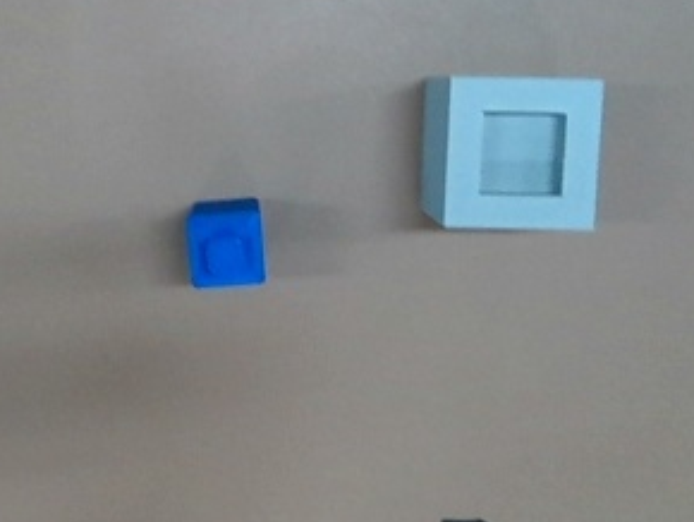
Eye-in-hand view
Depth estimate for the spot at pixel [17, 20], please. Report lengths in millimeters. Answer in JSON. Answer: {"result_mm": 587}
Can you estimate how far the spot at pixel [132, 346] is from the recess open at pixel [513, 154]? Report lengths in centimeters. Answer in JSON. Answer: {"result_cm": 28.7}
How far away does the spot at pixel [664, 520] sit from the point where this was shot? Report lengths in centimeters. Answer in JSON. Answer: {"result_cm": 69.8}
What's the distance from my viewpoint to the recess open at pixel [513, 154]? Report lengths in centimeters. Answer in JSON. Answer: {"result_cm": 56.6}
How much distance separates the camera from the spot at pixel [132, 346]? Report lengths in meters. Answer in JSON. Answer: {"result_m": 0.638}
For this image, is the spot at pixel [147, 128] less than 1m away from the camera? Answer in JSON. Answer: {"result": true}
